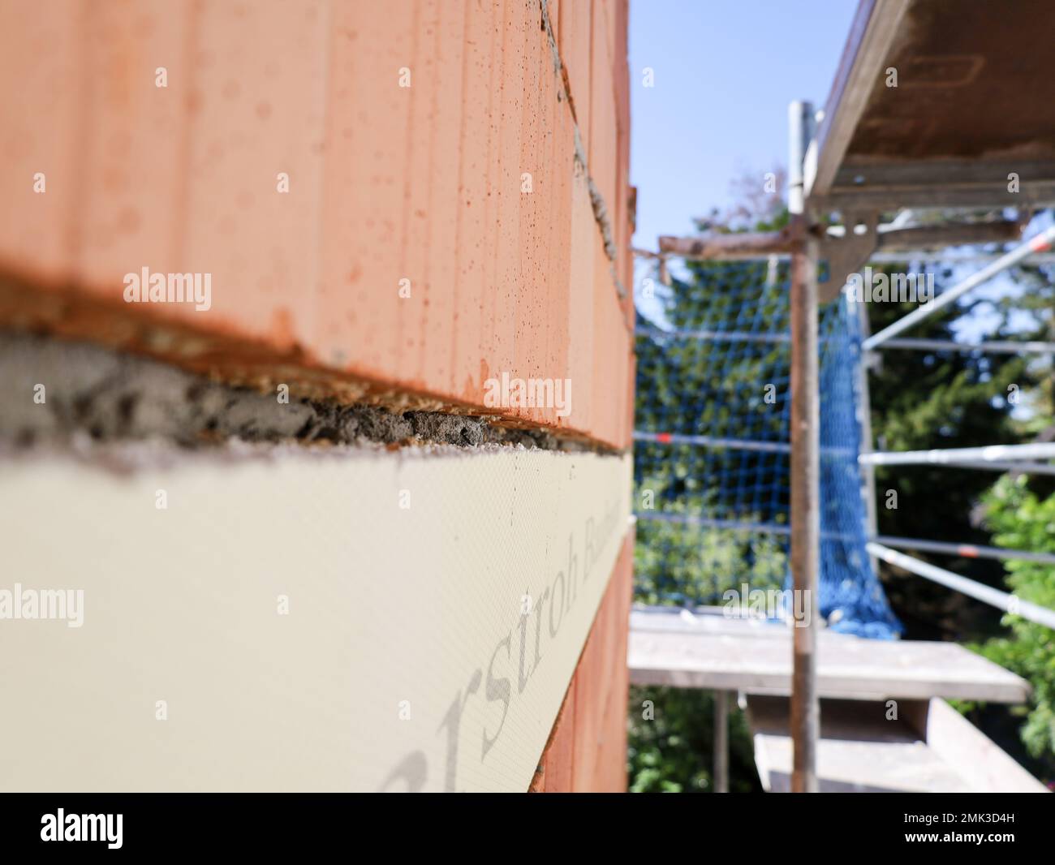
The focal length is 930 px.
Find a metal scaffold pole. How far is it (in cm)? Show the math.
Location: (804, 465)
Endpoints: (798, 106), (804, 792)
Size in the image = √((804 − 798)² + (792 − 106)²) = 686 px
True size ≈ 147.3 cm
Distance = focal length × true size ÷ size in the image = 930 × 147.3 ÷ 686 = 199.7 cm
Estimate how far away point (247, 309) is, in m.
0.819
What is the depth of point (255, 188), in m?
0.821
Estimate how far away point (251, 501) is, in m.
0.831
